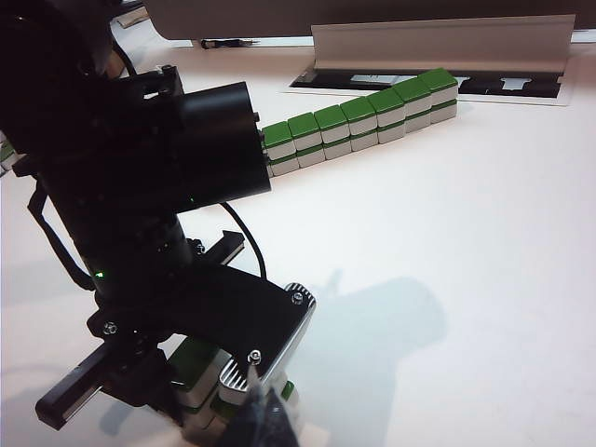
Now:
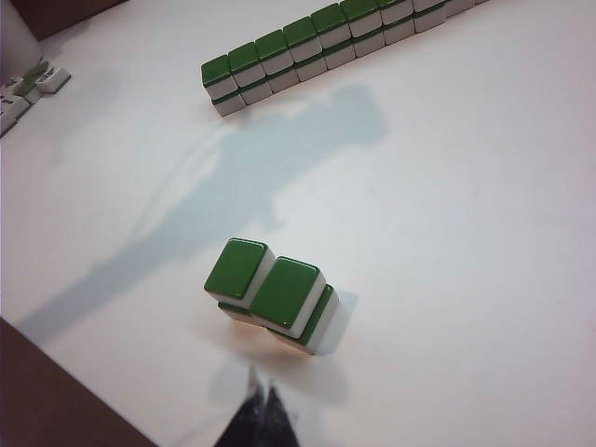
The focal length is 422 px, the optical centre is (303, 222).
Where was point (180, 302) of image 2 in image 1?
hidden
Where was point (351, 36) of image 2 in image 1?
[350, 134]
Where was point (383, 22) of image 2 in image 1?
[378, 125]
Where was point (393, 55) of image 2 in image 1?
[386, 153]
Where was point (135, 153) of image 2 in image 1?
hidden
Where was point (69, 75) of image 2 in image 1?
hidden
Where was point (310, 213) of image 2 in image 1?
hidden
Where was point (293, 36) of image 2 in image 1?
[297, 130]
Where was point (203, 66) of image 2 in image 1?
hidden
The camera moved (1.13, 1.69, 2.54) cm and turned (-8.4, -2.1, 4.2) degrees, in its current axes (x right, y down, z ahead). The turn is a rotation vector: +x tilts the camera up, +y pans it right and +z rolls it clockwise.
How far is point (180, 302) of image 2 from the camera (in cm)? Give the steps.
Same point in image 1: hidden, so can't triangulate
Depth by eye ≈ 34.5 cm
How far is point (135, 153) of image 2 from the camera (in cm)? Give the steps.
Same point in image 1: hidden, so can't triangulate
Depth by eye ≈ 49.9 cm
